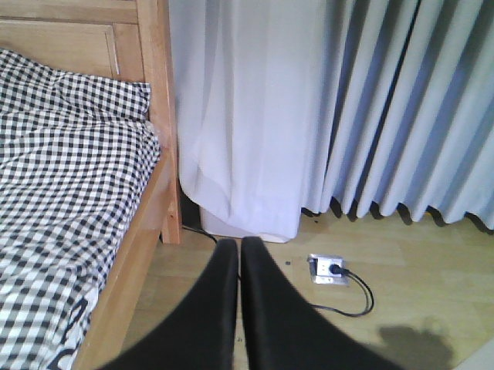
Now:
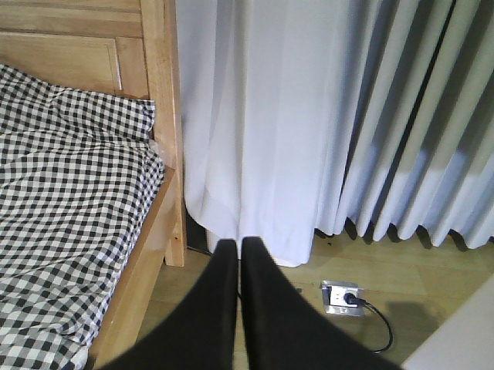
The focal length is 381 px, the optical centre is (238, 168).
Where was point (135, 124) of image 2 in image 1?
[132, 105]
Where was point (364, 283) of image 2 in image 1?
[349, 256]
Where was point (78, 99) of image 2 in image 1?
[78, 82]
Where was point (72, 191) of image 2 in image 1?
[76, 163]
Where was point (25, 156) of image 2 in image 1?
[32, 132]
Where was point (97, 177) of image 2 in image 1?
[99, 151]
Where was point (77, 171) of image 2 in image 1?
[81, 145]
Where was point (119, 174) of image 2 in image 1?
[119, 148]
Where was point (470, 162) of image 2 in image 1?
[444, 141]
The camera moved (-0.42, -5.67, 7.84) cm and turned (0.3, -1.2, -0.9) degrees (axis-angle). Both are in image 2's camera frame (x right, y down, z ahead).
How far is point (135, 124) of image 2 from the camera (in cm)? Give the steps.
Same point in image 1: (132, 105)
Lens distortion: small
Without the rotation = (132, 105) rotated by (-0.3, 1.2, 0.9) degrees = (142, 106)
Shift in y = 106 − 124 = -18 px
Pixels from centre = 106 − 168 = -62 px
Depth = (focal length × move down − pixels from centre × move ahead) ÷ shift = (381 × (-5.67) − (-62) × 7.84) ÷ (-18) = (-2160.27 − (-486.08)) ÷ (-18) = -1674.19 ÷ (-18) = 93.0 cm
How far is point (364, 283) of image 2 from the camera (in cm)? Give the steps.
Same point in image 1: (349, 256)
Lens distortion: small
Without the rotation = (349, 256) rotated by (-0.3, 1.2, 0.9) degrees = (356, 260)
Shift in y = 260 − 283 = -23 px
Pixels from centre = 260 − 168 = 92 px
Depth = (focal length × move down − pixels from centre × move ahead) ÷ shift = (381 × (-5.67) − 92 × 7.84) ÷ (-23) = (-2160.27 − 721.28) ÷ (-23) = -2881.55 ÷ (-23) = 125.3 cm
